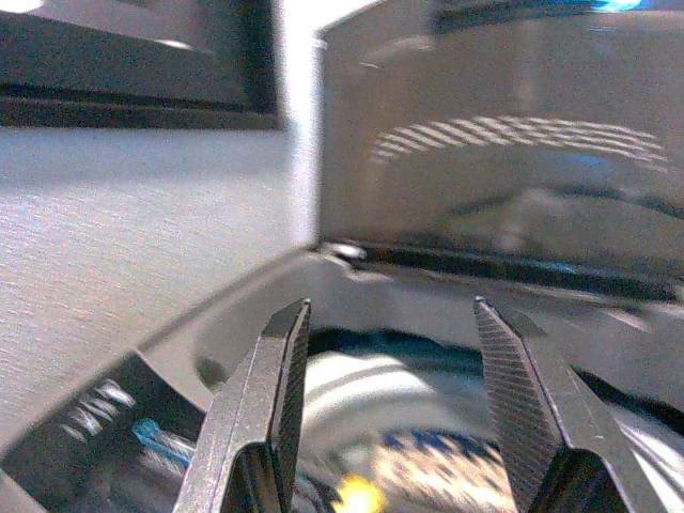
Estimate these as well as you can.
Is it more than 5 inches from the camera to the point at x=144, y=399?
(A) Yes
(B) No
A
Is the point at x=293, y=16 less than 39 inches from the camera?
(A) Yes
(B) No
A
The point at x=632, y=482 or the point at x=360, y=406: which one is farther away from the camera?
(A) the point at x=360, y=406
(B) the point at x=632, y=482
A
